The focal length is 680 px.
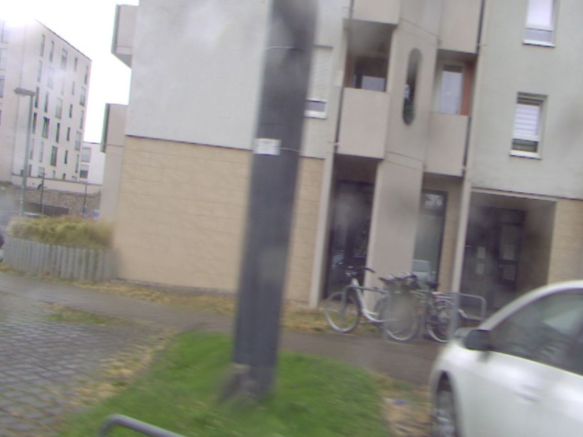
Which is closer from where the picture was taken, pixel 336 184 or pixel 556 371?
pixel 556 371

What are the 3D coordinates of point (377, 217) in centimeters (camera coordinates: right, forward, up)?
(178, 1379, 3)

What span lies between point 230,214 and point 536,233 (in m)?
8.37

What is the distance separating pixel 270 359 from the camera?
5260 millimetres

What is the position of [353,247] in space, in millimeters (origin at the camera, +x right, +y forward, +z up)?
(1478, 15838, -674)

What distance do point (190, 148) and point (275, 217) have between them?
33.6 ft

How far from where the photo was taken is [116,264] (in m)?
15.1

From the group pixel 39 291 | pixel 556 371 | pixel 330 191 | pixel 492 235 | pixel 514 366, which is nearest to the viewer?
pixel 556 371

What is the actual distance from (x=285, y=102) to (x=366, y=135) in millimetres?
8556

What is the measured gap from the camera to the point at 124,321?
1008cm

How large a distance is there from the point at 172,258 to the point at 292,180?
10229mm

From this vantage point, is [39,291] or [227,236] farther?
[227,236]

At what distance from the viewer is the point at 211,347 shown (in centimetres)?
782

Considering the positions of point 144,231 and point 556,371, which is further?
point 144,231

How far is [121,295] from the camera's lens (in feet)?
44.3

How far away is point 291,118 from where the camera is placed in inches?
210

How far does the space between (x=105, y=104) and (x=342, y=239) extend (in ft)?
26.0

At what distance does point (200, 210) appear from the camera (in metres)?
15.2

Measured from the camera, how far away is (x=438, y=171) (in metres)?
14.8

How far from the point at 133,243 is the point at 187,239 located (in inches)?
47.4

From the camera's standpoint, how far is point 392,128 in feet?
45.8

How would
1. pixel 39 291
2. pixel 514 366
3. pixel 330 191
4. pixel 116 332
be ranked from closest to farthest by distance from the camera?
1. pixel 514 366
2. pixel 116 332
3. pixel 39 291
4. pixel 330 191

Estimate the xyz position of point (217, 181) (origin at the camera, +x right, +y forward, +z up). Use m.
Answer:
(-1.60, 15.17, 0.77)
